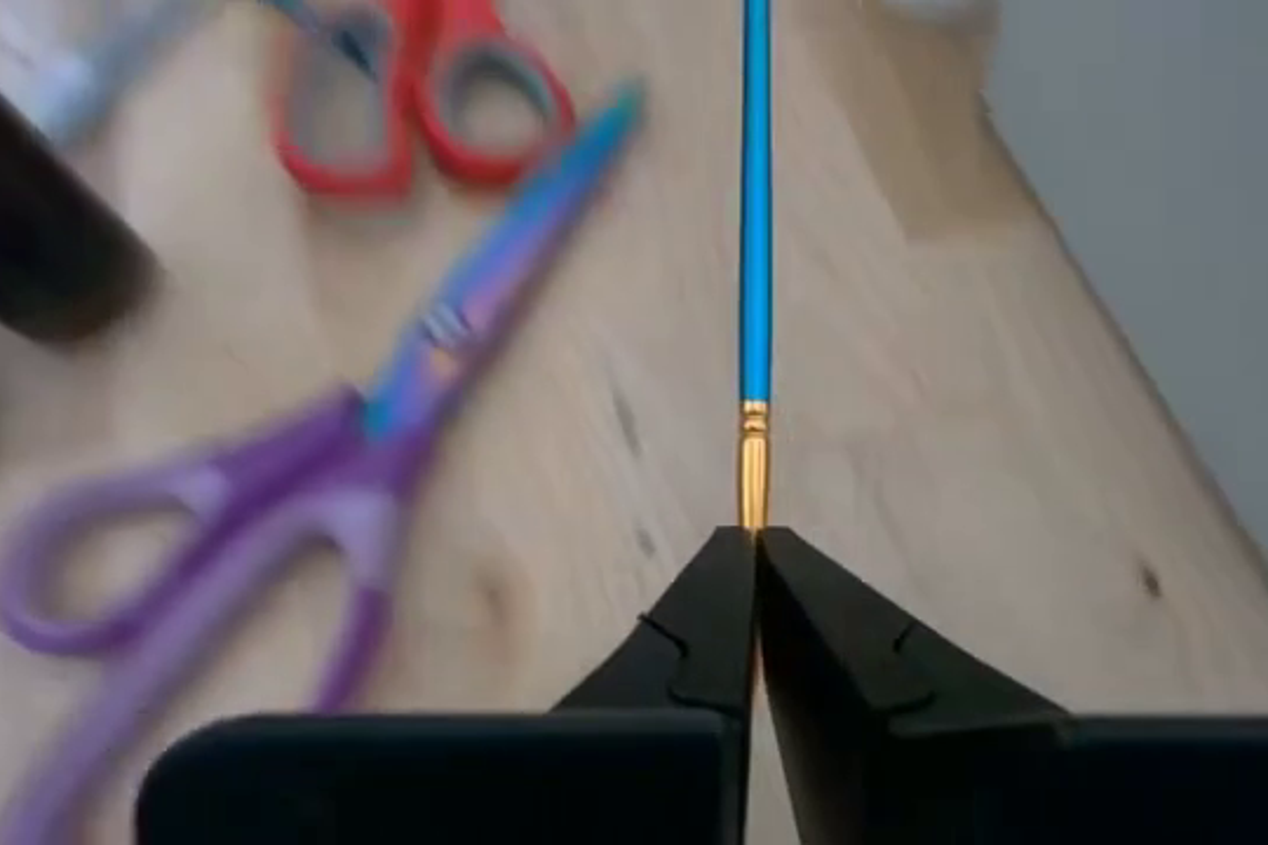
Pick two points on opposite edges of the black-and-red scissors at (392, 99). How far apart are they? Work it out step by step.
True size: about 7.8 cm
Edge pixels: (280, 99), (569, 99)
Apparent size = 569 - 280 = 289 px
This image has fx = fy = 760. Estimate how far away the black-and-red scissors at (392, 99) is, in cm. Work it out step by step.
Distance = focal length * true size / apparent size = 760 * 7.8 / 289 = 20.5 cm
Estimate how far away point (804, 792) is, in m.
0.081
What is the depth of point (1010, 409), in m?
0.167
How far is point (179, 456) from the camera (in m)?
0.159
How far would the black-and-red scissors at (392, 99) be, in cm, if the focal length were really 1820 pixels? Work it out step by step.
Distance = focal length * true size / apparent size = 1820 * 7.8 / 289 = 49.1 cm
